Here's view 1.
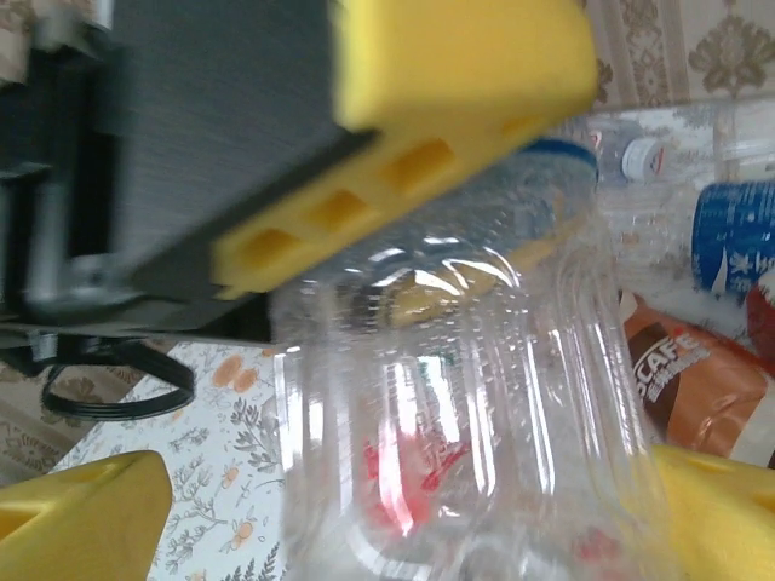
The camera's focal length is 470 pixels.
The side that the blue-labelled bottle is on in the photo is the right.
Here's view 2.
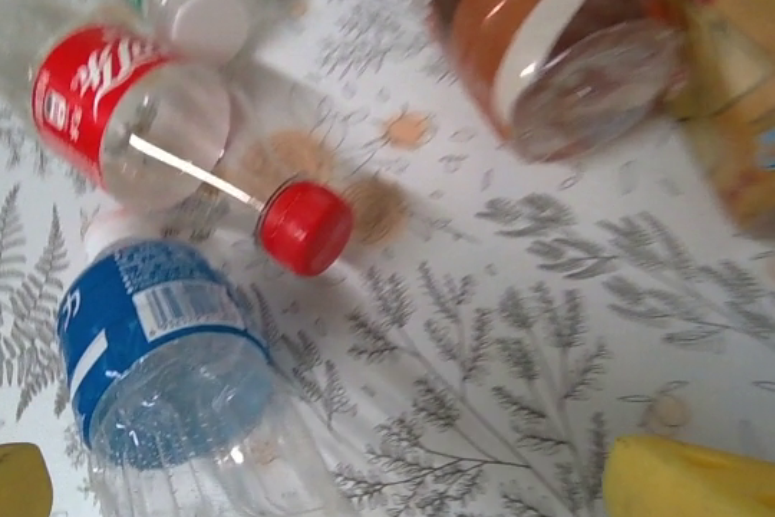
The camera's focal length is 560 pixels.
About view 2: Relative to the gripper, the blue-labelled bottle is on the left.
